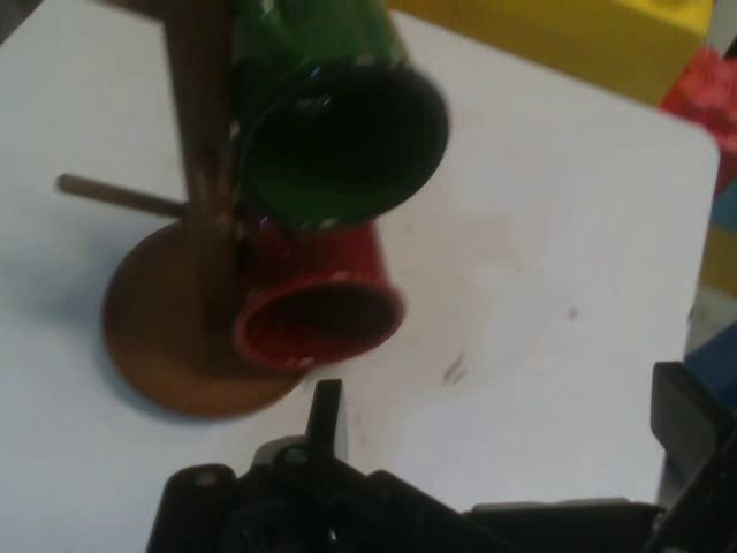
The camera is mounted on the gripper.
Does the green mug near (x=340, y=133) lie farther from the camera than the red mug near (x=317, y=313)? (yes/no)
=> no
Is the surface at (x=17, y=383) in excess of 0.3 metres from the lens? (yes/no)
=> yes
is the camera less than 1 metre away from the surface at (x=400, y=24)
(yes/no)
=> yes
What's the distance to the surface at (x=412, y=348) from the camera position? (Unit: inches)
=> 19.2 inches
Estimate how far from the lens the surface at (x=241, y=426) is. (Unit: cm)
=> 44.7 centimetres
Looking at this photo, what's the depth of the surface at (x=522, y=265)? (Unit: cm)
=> 53.4 centimetres
